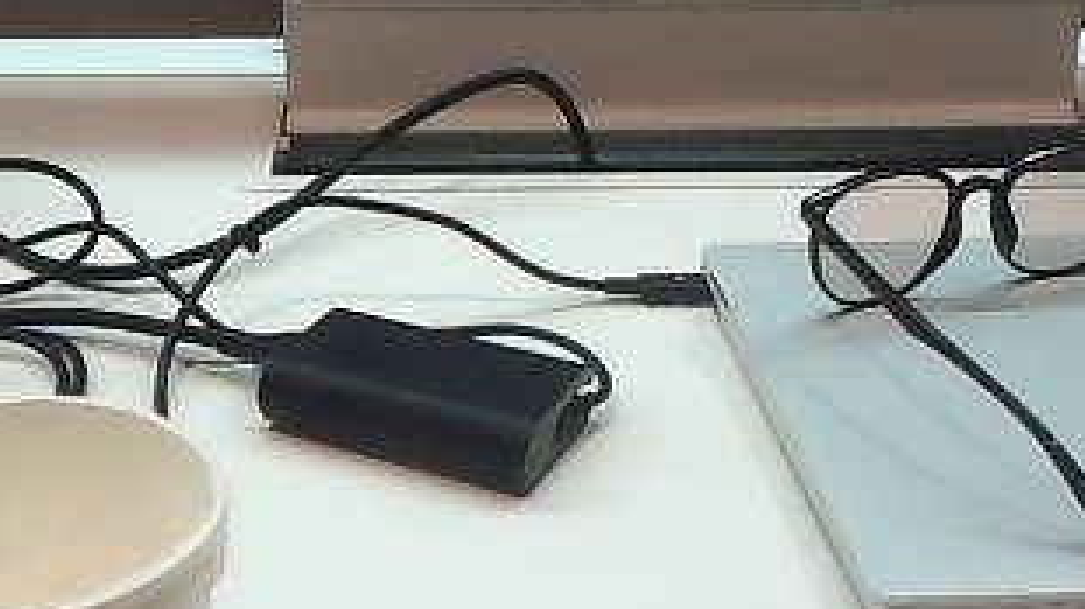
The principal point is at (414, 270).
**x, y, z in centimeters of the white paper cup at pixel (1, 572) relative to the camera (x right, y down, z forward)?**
-8.0, 5.9, 30.9

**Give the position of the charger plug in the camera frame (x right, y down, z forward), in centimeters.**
1.0, 3.9, 45.6

